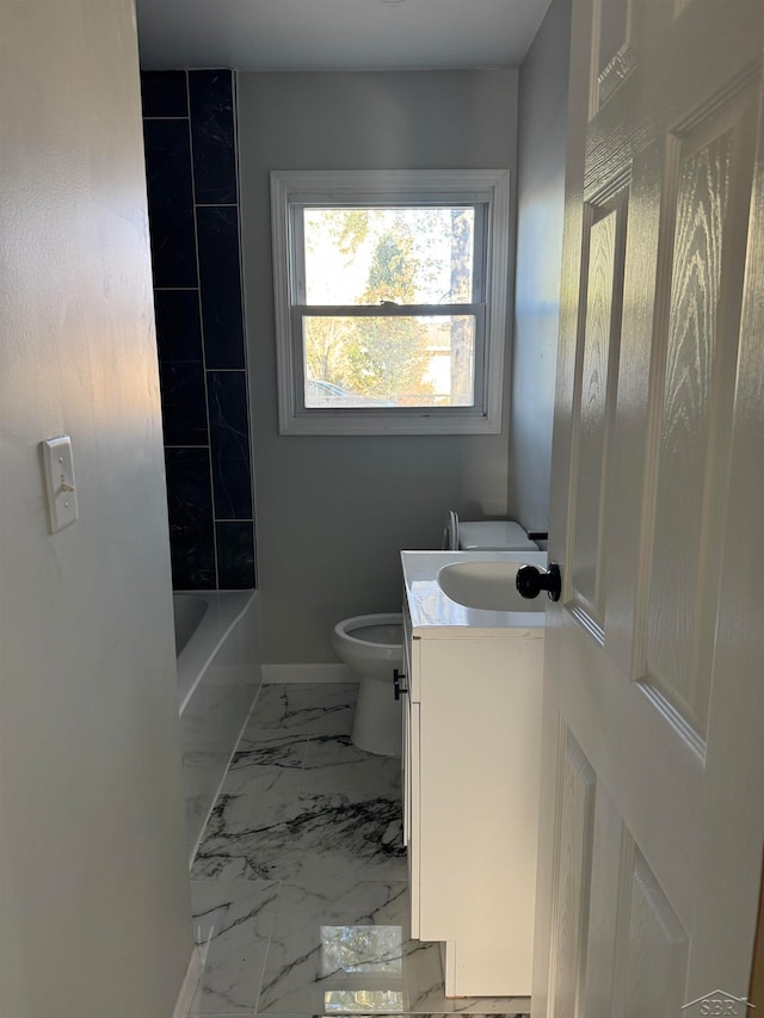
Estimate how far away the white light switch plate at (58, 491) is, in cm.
95.8
